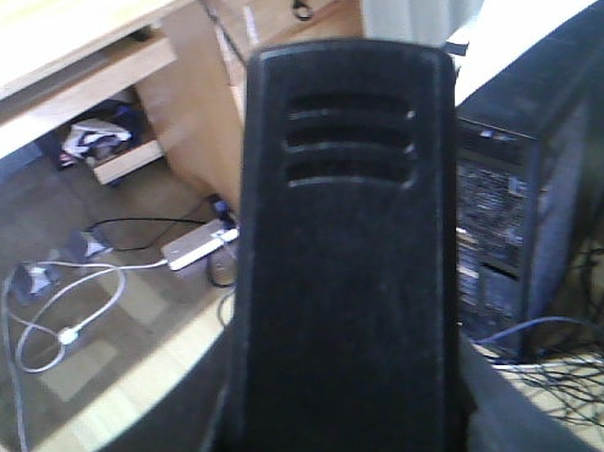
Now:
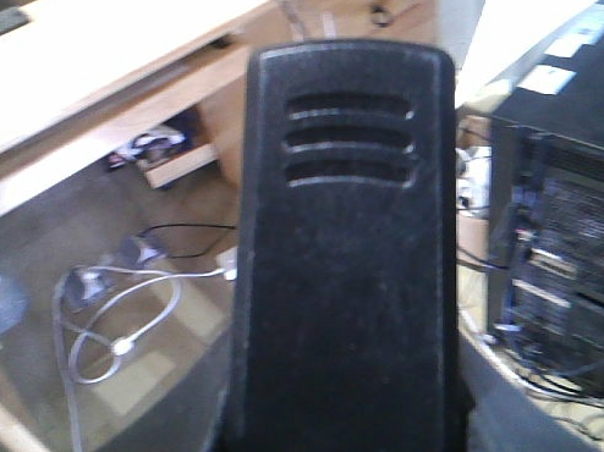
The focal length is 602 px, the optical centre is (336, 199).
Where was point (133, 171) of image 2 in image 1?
[83, 169]
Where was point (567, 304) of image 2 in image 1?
[476, 275]
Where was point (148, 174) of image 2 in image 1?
[95, 170]
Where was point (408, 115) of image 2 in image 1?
moved
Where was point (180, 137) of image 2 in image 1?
[126, 134]
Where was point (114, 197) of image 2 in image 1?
[63, 195]
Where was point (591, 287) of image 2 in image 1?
[494, 257]
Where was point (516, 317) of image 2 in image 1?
hidden
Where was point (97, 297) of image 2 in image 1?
[44, 290]
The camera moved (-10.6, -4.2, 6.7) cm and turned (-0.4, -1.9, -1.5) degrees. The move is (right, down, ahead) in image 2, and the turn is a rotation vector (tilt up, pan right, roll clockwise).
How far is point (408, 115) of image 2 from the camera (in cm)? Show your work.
In image 1: it moved, so can't triangulate
Depth by eye ≈ 9.7 cm
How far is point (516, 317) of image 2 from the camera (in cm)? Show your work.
In image 1: hidden, so can't triangulate
Depth by eye ≈ 118.0 cm
